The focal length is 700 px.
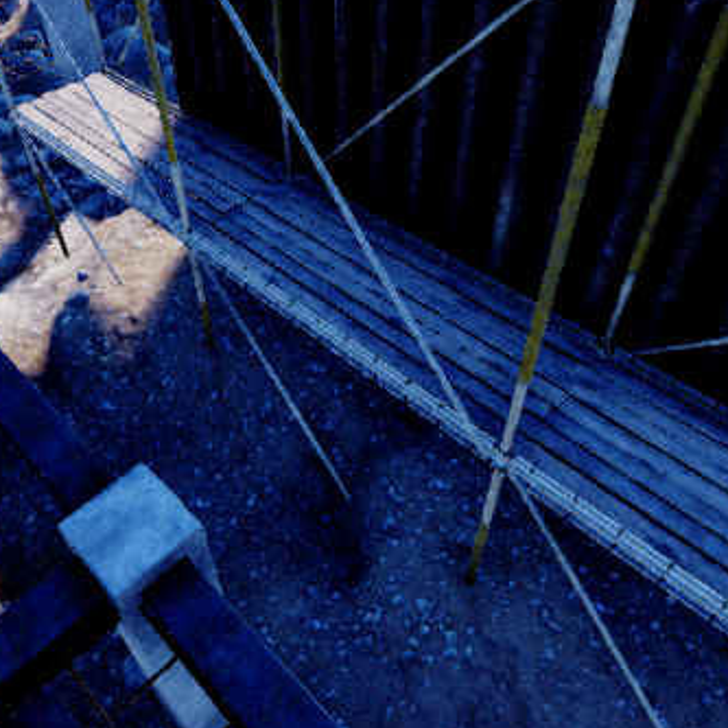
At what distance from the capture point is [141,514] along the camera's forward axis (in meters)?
4.11

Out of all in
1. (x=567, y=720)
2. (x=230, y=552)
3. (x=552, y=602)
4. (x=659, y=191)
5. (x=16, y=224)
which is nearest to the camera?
(x=659, y=191)

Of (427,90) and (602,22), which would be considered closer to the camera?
(602,22)

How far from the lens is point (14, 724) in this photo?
594cm

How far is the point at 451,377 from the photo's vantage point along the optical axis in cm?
605

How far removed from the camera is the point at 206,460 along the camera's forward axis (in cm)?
835

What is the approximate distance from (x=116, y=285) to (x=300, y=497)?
4.17 metres

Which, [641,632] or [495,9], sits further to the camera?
[641,632]

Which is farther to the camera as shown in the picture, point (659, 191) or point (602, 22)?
point (659, 191)

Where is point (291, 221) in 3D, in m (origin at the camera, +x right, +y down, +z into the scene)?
(-0.81, -1.56, 7.44)

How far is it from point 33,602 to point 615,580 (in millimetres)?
5500

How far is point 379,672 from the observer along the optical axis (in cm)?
696

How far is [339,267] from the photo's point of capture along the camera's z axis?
6.95 metres

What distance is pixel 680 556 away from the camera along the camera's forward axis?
16.8 feet

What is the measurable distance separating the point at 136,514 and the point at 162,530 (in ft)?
0.65

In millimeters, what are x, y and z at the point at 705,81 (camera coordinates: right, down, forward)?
(2086, -1761, 4396)

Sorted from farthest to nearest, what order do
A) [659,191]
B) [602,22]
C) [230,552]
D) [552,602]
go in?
[230,552]
[552,602]
[659,191]
[602,22]

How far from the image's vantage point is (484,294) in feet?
22.1

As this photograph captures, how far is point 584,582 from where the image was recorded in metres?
7.32

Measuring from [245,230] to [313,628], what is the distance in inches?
164

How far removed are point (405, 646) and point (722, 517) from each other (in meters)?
3.19

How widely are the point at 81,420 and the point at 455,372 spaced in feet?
17.4

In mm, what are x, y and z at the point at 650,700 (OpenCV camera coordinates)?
(2449, 2891, 6665)
